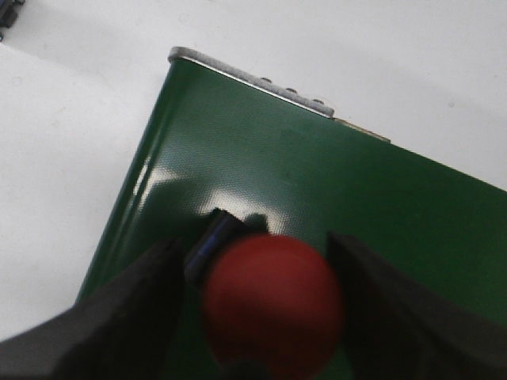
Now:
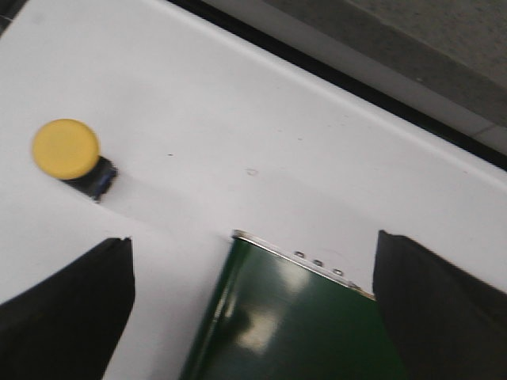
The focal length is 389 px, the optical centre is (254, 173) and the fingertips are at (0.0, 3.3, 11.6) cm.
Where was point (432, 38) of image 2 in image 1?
out of view
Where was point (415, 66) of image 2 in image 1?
out of view
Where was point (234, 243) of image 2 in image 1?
[173, 66]
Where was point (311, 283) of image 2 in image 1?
[278, 113]
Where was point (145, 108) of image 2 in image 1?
out of view
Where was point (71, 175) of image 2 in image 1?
out of view
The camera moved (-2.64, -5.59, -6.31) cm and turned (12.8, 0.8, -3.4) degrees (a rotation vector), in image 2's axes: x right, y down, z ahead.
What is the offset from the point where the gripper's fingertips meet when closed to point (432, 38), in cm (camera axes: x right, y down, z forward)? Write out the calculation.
Match in image 1: out of view, so can't triangulate
Depth: about 29.1 cm
Right of the camera: about 13.1 cm
Down from the camera: about -10.0 cm
Offset = (right, down, depth) - fingertips = (13.1, -10.0, 29.1) - (0.0, 3.3, 11.6) = (13.1, -13.3, 17.5) cm
Would closing now pinch that exact spot? no
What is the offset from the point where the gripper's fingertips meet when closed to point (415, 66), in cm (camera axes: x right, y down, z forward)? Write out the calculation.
Match in image 1: out of view, so can't triangulate
Depth: about 31.3 cm
Right of the camera: about 12.8 cm
Down from the camera: about -8.5 cm
Offset = (right, down, depth) - fingertips = (12.8, -8.5, 31.3) - (0.0, 3.3, 11.6) = (12.8, -11.8, 19.7) cm
Would closing now pinch that exact spot? no
